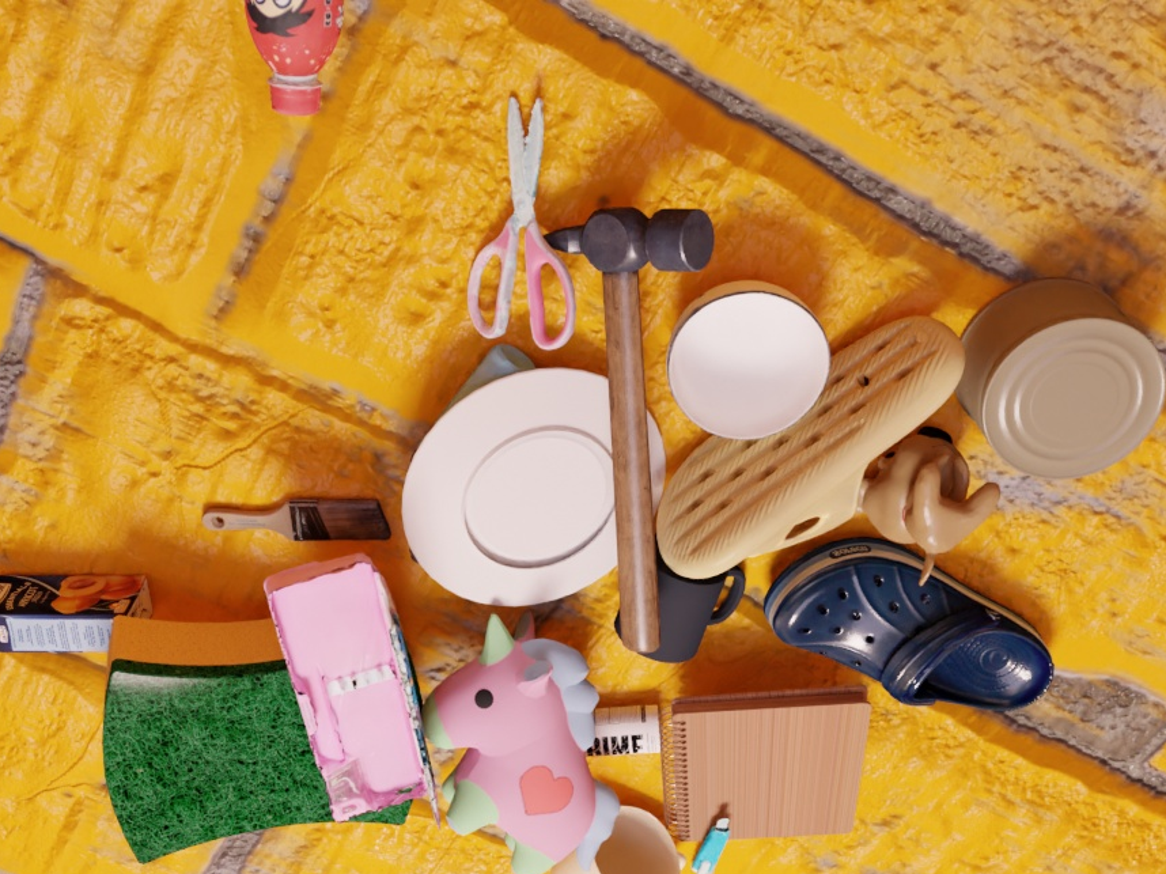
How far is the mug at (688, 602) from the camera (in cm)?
99.9
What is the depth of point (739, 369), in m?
0.858
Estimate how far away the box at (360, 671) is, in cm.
92.7
